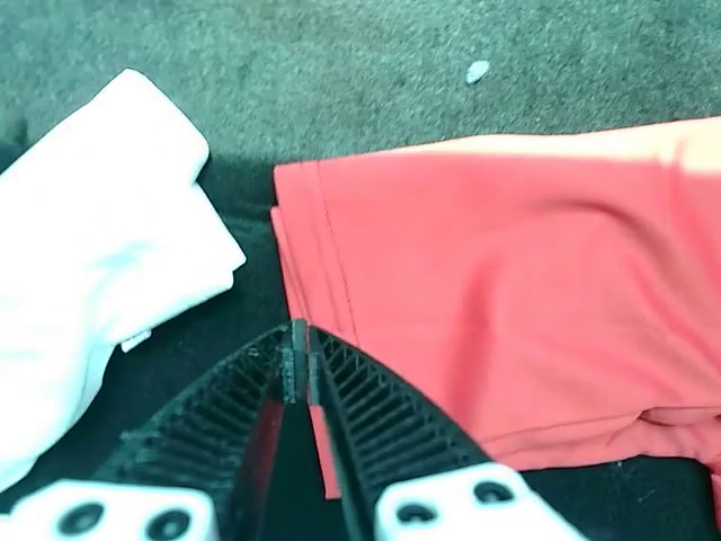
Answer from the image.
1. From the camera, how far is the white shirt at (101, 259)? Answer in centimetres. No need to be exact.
approx. 20 cm
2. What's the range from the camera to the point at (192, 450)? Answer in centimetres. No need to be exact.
approx. 9 cm
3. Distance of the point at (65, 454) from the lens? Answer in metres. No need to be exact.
approx. 0.24 m
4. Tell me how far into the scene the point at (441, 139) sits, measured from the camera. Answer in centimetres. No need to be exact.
approx. 22 cm
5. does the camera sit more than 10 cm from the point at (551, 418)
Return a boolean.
true
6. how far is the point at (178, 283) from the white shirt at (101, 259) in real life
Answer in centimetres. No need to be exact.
approx. 3 cm
